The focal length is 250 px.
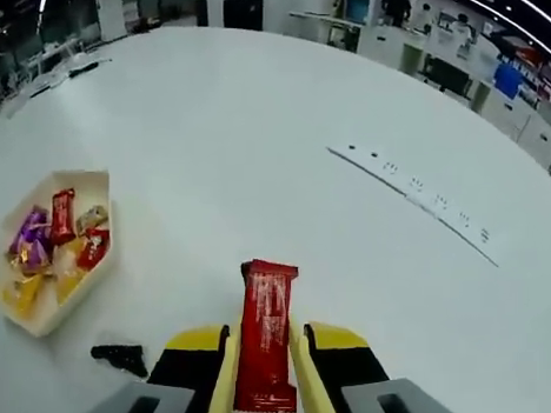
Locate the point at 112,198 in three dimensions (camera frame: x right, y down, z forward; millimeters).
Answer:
(-198, -12, 257)

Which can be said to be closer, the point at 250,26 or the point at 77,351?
the point at 77,351

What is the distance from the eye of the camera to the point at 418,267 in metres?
0.221

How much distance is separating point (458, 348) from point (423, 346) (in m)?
0.047

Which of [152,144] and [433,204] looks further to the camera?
[152,144]

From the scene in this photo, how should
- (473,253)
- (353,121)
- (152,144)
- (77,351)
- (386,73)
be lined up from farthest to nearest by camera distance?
(386,73) > (353,121) > (152,144) > (473,253) > (77,351)

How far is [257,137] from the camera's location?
0.343 m

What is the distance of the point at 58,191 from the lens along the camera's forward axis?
0.246m

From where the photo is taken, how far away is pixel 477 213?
0.908ft

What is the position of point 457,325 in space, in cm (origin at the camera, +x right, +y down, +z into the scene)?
(18.3, 11.5, 17.8)

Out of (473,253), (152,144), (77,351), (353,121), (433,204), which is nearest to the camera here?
(77,351)

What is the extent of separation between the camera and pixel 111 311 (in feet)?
0.566

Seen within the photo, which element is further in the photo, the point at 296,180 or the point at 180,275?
the point at 296,180

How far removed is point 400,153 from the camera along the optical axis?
13.61 inches

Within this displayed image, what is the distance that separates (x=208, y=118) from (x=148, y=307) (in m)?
0.301

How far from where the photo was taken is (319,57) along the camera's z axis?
2.162 ft

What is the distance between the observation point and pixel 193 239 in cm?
22.9

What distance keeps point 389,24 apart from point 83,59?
3.220 metres

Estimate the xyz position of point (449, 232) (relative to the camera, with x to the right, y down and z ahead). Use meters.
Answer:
(0.215, 0.030, 0.253)

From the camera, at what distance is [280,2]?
1948mm

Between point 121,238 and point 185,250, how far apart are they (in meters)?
0.076

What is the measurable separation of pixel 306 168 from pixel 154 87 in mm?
418

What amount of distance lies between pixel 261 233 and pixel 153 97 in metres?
0.403
